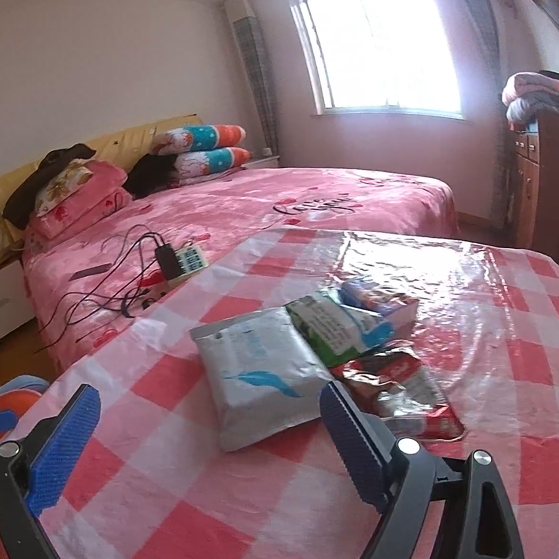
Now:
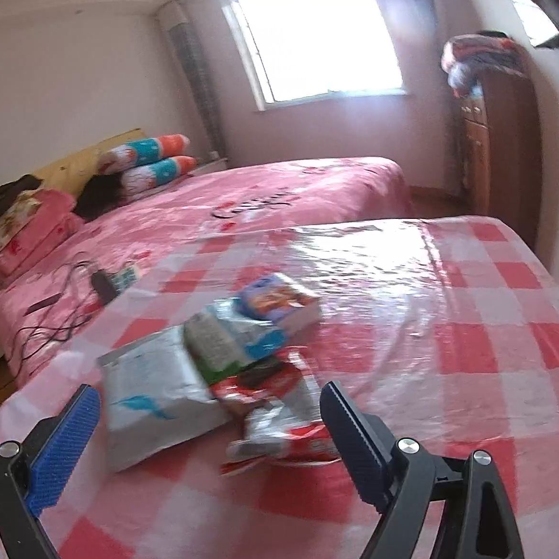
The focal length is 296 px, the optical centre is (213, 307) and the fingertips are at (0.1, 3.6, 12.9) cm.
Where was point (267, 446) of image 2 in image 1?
[409, 422]
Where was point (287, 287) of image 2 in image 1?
[388, 286]
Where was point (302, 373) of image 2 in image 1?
[420, 363]
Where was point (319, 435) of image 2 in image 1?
[446, 414]
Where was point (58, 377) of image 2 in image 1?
[137, 345]
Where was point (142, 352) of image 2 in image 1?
[251, 328]
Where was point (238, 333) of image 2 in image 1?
[356, 320]
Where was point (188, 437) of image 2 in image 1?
[315, 416]
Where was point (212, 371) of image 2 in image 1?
[332, 354]
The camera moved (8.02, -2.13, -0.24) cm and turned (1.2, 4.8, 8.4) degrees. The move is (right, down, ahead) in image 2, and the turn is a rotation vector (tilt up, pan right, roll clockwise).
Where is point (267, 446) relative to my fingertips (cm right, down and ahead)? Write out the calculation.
Match in image 1: (409, 422)
Lens distortion: too large to triangulate
Depth by eye ~ 14.2 cm
Right of the camera ~ 2.8 cm
Down from the camera ~ 7.4 cm
Offset = (right, down, depth) - fingertips = (2.8, 7.4, 14.2) - (0.1, 3.6, 12.9) = (2.7, 3.8, 1.3) cm
Between the fingers? no
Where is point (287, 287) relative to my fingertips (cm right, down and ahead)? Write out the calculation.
Match in image 1: (388, 286)
Lens distortion: too large to triangulate
Depth by eye ~ 27.5 cm
Right of the camera = (x - centre x) * depth / focal length = (287 - 213) * 27.5 / 296 = 6.9 cm
Down from the camera = (y - centre y) * depth / focal length = (287 - 307) * 27.5 / 296 = -1.9 cm
Offset = (right, down, depth) - fingertips = (6.9, -1.9, 27.5) - (0.1, 3.6, 12.9) = (6.8, -5.5, 14.6) cm
Between the fingers? no
